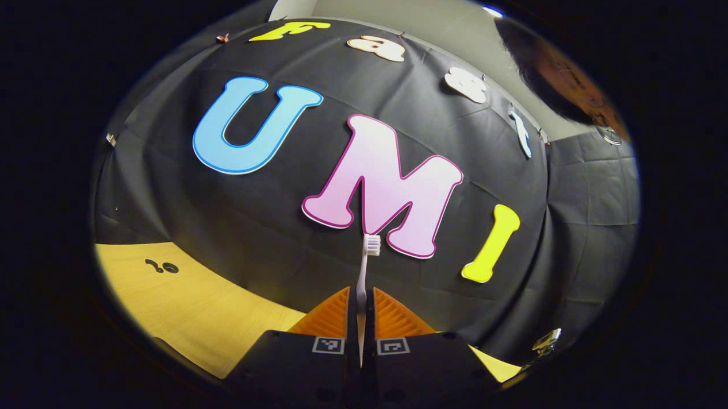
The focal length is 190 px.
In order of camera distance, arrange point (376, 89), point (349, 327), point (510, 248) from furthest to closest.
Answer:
1. point (510, 248)
2. point (376, 89)
3. point (349, 327)

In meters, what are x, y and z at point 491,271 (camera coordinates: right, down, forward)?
(0.433, 0.256, 0.477)

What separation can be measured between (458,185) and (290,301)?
57.6cm

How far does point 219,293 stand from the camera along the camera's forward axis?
0.31 m

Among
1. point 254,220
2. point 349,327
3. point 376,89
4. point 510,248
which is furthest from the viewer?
point 510,248

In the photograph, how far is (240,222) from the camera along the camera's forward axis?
14.20 inches

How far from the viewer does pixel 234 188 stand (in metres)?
0.35

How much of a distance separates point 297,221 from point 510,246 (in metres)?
0.70

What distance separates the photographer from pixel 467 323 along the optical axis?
0.47 metres

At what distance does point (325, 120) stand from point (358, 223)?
290mm

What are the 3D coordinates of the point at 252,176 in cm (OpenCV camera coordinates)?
(-25.3, -7.5, 35.9)

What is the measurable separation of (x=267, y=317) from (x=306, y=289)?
141mm

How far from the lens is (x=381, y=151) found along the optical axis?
41.9 centimetres

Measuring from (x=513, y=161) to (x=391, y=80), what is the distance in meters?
0.54

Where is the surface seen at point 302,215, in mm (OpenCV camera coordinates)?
(-133, 26, 385)

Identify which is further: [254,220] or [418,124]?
[418,124]

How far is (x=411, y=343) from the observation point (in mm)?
56

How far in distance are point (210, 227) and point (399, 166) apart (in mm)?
511

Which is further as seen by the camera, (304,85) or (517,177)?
(517,177)

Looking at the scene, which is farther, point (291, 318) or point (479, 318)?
point (479, 318)

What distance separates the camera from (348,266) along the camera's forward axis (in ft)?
1.33

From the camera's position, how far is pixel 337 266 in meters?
0.40

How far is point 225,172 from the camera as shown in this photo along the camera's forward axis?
340 mm
